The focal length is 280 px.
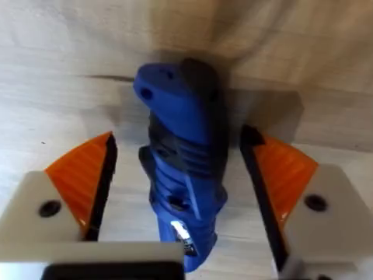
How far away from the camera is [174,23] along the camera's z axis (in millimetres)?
159

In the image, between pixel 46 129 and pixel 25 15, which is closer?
pixel 25 15

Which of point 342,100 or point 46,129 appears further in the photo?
point 46,129

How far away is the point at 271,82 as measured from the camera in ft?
0.598

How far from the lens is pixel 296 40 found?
6.43 inches

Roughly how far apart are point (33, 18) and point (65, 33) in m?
0.019

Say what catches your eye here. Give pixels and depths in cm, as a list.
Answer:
- screwdriver (182, 148): 18.3 cm

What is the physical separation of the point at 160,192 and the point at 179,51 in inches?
4.01

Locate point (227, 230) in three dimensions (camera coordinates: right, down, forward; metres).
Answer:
(0.043, 0.096, 0.306)

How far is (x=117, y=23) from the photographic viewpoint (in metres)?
0.160

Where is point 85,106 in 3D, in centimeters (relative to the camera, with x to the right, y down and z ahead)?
(-7.4, -2.4, 20.3)

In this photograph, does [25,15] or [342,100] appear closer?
[25,15]

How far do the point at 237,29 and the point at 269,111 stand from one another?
0.207ft

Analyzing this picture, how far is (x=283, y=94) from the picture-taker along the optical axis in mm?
188

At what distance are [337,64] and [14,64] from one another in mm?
205

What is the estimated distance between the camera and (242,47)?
6.58 inches

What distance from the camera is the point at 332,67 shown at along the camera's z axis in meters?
0.174

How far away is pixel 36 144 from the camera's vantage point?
23.5 centimetres
